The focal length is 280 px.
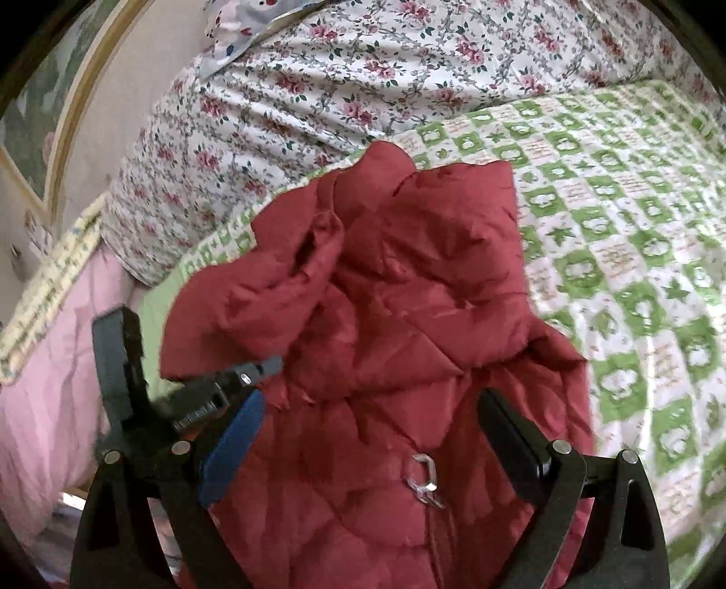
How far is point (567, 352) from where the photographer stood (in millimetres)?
133

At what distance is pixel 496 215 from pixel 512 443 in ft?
0.558

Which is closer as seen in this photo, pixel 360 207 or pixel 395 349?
pixel 395 349

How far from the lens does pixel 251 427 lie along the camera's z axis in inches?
3.73

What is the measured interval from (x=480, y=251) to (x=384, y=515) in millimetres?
191

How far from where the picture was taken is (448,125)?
0.337 m

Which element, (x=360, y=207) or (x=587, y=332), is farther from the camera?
(x=360, y=207)

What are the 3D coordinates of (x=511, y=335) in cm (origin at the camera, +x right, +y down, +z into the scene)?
(8.7, 1.5, 15.4)

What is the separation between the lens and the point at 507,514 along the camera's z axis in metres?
0.097

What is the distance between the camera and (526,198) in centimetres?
24.4

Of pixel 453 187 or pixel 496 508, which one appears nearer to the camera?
pixel 496 508

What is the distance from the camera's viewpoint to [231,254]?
0.534 metres

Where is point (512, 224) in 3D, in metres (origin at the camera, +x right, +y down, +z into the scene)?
(0.112, -0.066, 0.188)

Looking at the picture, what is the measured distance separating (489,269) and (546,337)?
65 mm

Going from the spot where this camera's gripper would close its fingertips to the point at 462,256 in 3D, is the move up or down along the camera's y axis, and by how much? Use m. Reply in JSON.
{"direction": "up", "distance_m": 0.077}

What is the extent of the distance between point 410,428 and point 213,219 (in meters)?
0.574

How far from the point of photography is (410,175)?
31.8 cm

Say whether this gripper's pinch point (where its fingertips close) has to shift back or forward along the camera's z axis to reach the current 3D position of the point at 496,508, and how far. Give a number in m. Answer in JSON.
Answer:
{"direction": "back", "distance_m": 0.026}

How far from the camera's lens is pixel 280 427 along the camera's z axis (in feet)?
0.765

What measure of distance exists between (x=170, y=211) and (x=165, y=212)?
0.56 inches

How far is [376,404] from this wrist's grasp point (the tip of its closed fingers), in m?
0.069

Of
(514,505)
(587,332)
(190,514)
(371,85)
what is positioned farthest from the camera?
(371,85)

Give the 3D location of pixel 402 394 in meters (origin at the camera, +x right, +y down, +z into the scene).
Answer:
(0.023, 0.057, 0.180)

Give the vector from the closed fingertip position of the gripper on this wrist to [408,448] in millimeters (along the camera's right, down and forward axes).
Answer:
(25, 51, 32)

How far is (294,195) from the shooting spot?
38.2cm

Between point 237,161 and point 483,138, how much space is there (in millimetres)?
410

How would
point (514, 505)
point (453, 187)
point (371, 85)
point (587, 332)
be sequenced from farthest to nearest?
point (371, 85)
point (453, 187)
point (587, 332)
point (514, 505)
